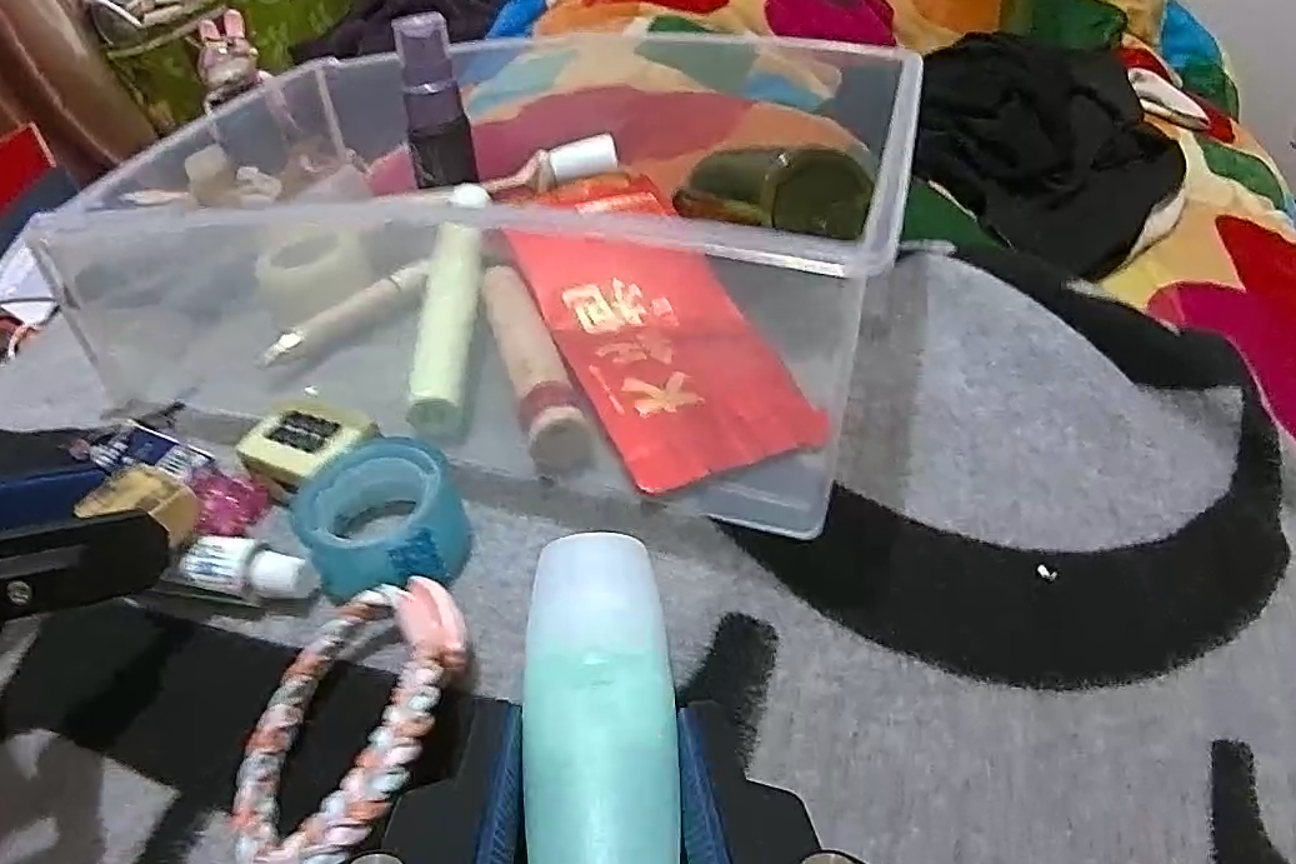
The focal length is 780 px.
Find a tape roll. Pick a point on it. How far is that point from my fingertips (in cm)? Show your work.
Where the fingertips would meet: pixel (595, 750), depth ≈ 12.9 cm
Tape roll: pixel (386, 472), depth ≈ 17.9 cm
Ahead = object depth − fingertip depth = 17.9 − 12.9 = 5.0 cm
Right of the fingertips ≈ -4.9 cm
Down from the fingertips ≈ -5.2 cm
Straight-line distance = √(ahead² + right² + down²) = √(5.0² + (-4.9)² + (-5.2)²) = 8.7 cm
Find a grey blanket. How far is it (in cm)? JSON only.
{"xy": [1059, 653], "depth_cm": 13.9}
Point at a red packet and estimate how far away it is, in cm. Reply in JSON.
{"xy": [691, 393], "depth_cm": 14.8}
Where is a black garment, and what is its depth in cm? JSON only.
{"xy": [1031, 133], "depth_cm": 46.9}
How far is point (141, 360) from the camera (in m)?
0.224
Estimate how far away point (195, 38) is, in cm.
131.2
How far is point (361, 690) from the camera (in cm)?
15.3
